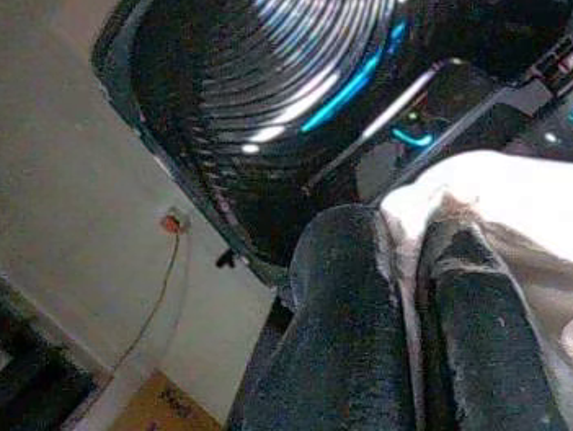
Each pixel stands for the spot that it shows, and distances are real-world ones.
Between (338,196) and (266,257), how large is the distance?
0.123 m

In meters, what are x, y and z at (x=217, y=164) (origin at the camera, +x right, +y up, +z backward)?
(-0.079, 0.059, -0.764)

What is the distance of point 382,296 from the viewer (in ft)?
0.225

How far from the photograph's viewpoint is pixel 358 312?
6.6 centimetres

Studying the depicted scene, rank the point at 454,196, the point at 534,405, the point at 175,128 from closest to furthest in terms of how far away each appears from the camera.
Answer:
the point at 534,405 → the point at 454,196 → the point at 175,128

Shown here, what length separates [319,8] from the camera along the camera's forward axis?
0.676 meters

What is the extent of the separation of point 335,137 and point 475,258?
2.093 feet

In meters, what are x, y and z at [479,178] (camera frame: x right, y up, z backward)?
(0.028, 0.005, -0.094)

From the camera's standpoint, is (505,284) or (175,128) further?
(175,128)

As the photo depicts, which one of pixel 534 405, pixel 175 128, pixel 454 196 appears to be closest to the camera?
pixel 534 405

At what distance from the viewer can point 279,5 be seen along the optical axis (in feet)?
2.279

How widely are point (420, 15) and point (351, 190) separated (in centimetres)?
20.2

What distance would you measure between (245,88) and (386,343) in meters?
0.685

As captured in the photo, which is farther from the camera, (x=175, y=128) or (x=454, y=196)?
(x=175, y=128)

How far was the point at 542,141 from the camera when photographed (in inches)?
24.97

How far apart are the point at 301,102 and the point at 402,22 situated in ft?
0.449

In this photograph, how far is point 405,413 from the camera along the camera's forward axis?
58 millimetres

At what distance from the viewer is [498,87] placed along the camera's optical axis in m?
0.641

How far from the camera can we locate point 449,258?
7.7 cm

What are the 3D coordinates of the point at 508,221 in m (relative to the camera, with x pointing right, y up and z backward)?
(0.032, -0.001, -0.092)

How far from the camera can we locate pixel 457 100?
2.157 feet

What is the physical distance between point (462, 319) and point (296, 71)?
654mm
